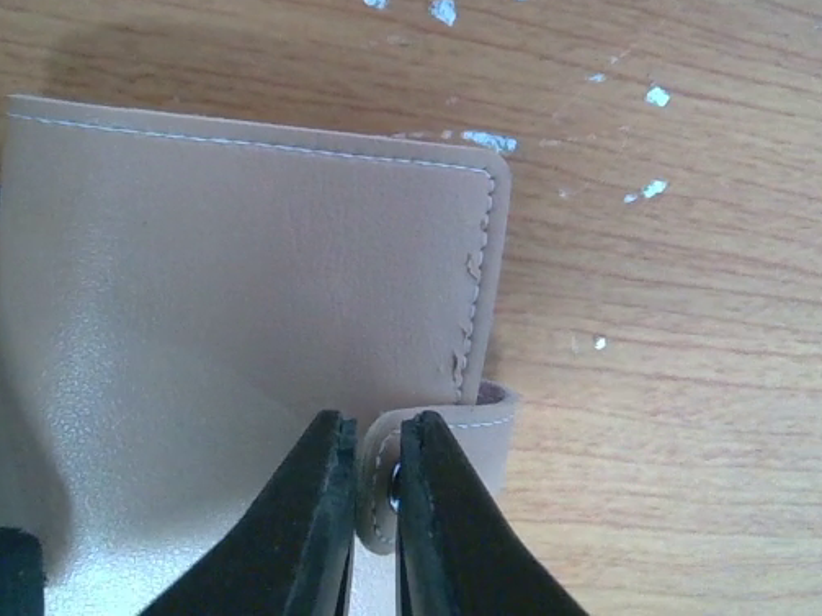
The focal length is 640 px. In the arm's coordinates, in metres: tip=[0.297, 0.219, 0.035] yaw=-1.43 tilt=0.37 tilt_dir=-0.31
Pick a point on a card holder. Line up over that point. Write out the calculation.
Card holder: pixel (209, 281)
Going straight down, the gripper lands at: (385, 438)
Offset right in the picture ≈ -0.025 m
Offset up in the picture ≈ 0.025 m
Picture right, in the arm's axes = (cos(yaw), sin(yaw)) = (cos(-1.43), sin(-1.43)) = (0.140, -0.990)
Picture up, in the arm's axes = (-sin(yaw), cos(yaw)) = (0.990, 0.140)
Move = offset right * picture right + offset up * picture up = -0.025 * (0.140, -0.990) + 0.025 * (0.990, 0.140) = (0.021, 0.028) m
Target = tip + move = (0.297, 0.219) + (0.021, 0.028) = (0.318, 0.247) m
Distance to move = sqrt(0.021^2 + 0.028^2) = 0.035 m
Lined up to begin with (within 0.02 m)? 0.035 >= 0.02, so no
